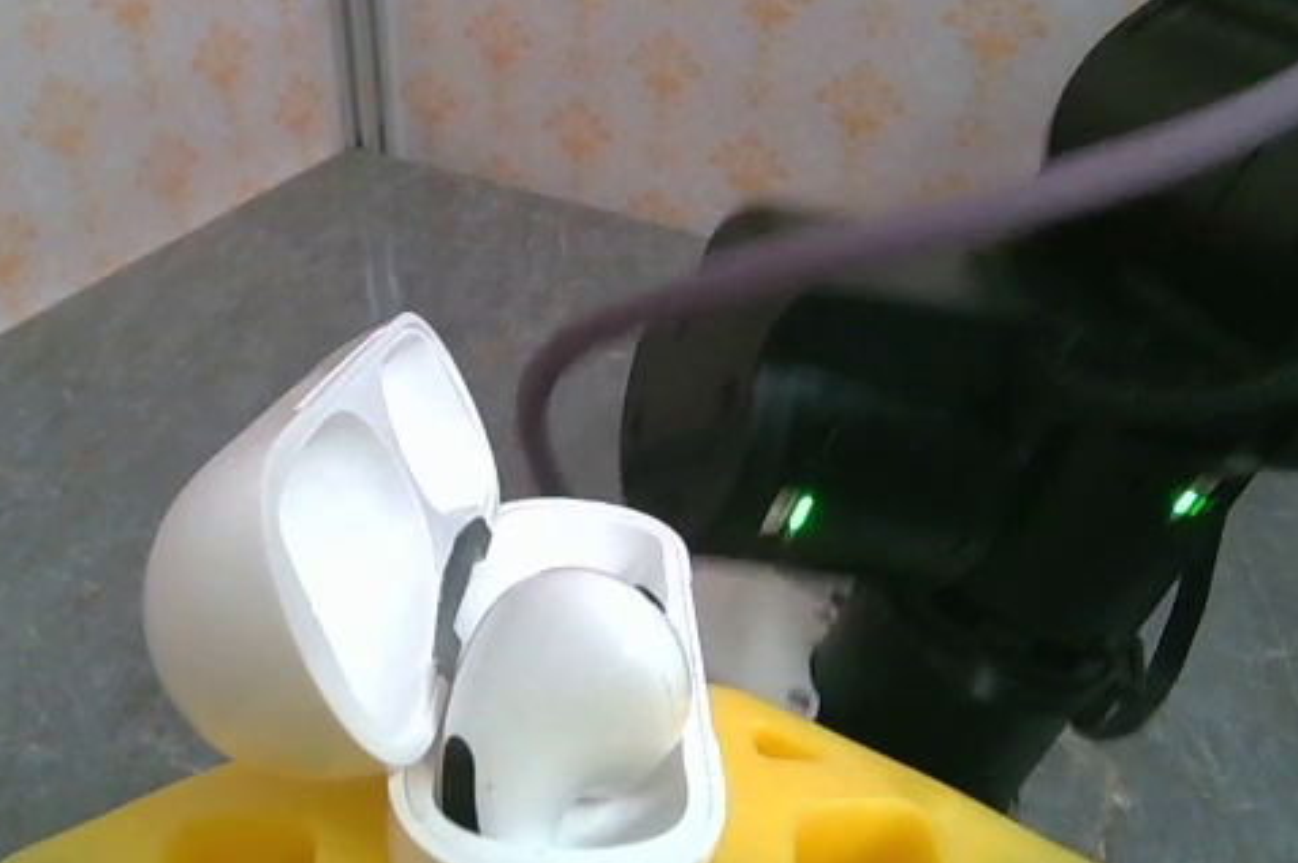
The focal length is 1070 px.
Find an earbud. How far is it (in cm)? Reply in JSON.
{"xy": [568, 709], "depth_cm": 6.4}
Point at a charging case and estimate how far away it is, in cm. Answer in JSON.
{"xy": [302, 552], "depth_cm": 6.2}
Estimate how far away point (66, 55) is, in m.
0.67
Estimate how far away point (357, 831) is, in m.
0.07
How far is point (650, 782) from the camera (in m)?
0.07
